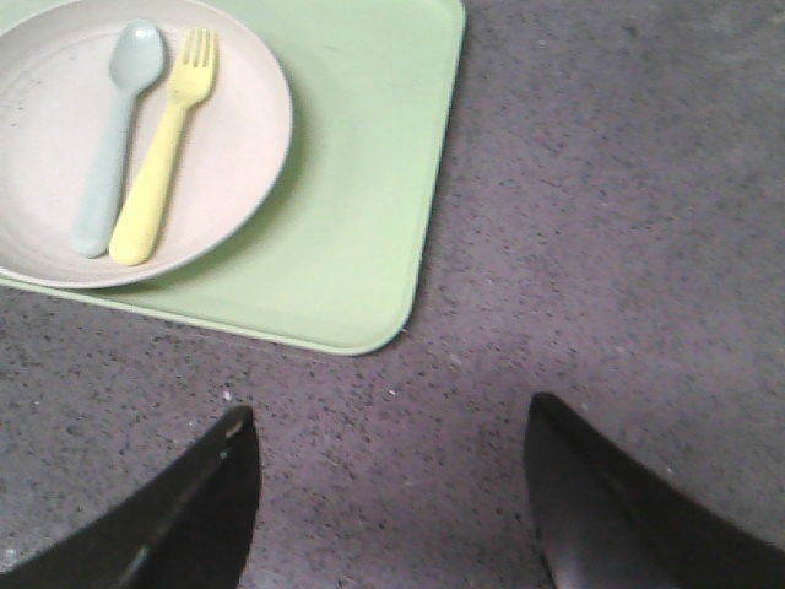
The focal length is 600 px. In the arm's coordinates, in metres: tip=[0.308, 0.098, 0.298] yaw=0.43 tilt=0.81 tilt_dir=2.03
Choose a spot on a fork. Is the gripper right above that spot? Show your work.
Fork: pixel (156, 147)
Spot straight below the gripper: (416, 520)
Gap right in the picture ≈ -0.142 m
Gap up in the picture ≈ 0.199 m
Picture right, in the arm's axes = (cos(yaw), sin(yaw)) = (cos(0.43), sin(0.43)) = (0.909, 0.417)
Picture up, in the arm's axes = (-sin(yaw), cos(yaw)) = (-0.417, 0.909)
Move = gap right * picture right + gap up * picture up = -0.142 * (0.909, 0.417) + 0.199 * (-0.417, 0.909) = (-0.212, 0.122) m
Goal = tip + move = (0.308, 0.098) + (-0.212, 0.122) = (0.096, 0.220) m
Length of the move = sqrt((-0.212)^2 + 0.122^2) = 0.245 m
Lined up (within 0.02 m)? 0.245 >= 0.02, so no
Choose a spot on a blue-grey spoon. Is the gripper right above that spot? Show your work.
Blue-grey spoon: pixel (111, 134)
Spot straight below the gripper: (416, 520)
Gap right in the picture ≈ -0.169 m
Gap up in the picture ≈ 0.208 m
Picture right, in the arm's axes = (cos(yaw), sin(yaw)) = (cos(0.43), sin(0.43)) = (0.909, 0.417)
Picture up, in the arm's axes = (-sin(yaw), cos(yaw)) = (-0.417, 0.909)
Move = gap right * picture right + gap up * picture up = -0.169 * (0.909, 0.417) + 0.208 * (-0.417, 0.909) = (-0.240, 0.119) m
Goal = tip + move = (0.308, 0.098) + (-0.240, 0.119) = (0.068, 0.217) m
Length of the move = sqrt((-0.240)^2 + 0.119^2) = 0.268 m
Lined up (within 0.02 m)? 0.268 >= 0.02, so no
